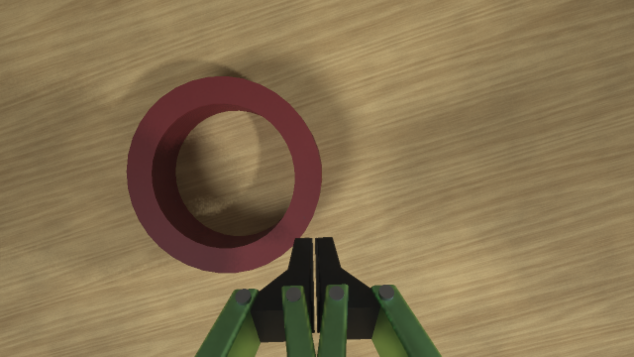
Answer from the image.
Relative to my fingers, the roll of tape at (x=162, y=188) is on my left.
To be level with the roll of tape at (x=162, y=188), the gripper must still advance 0.055 meters.
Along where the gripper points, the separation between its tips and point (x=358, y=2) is 0.122 meters.
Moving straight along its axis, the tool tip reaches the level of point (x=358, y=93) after 0.092 meters.
